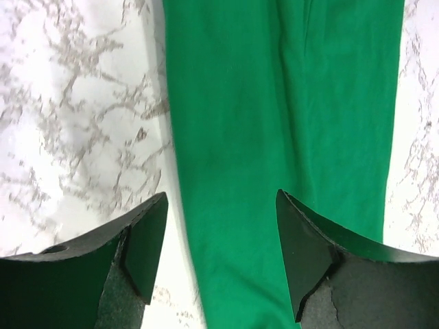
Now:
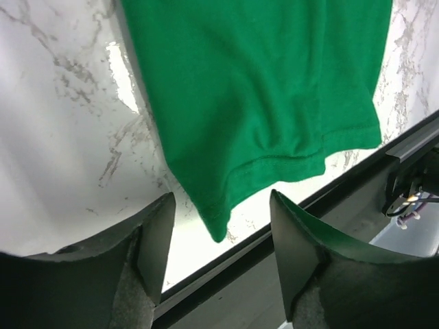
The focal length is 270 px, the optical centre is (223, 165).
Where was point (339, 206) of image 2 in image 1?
out of view
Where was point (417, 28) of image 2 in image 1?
[426, 214]
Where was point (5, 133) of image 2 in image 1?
out of view
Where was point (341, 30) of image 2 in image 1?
hidden
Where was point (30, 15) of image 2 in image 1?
[170, 299]
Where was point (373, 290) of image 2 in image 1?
on the gripper
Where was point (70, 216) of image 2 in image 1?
out of view
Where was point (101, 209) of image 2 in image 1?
out of view
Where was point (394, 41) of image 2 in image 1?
[404, 229]
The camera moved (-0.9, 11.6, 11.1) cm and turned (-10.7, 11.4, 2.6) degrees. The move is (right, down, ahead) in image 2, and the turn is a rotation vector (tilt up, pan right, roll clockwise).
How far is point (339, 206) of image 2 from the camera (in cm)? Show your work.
Match in image 1: out of view, so can't triangulate
Depth by eye ≈ 28.3 cm
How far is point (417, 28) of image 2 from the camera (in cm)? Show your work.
Match in image 1: (426, 214)
Lens distortion: small
With the camera's turn undone = (426, 214) rotated by (10.7, -11.4, -2.6) degrees = (351, 153)
Parallax in y = 153 − 28 = 125 px
Pixels from centre = 153 − 165 = -12 px
Depth = (focal length × move down − pixels from centre × move ahead) / parallax = (270 × 11.6 − (-12) × 11.1) / 125 = (3132 − (-133.2)) / 125 = 3265.2 / 125 = 26.1 cm
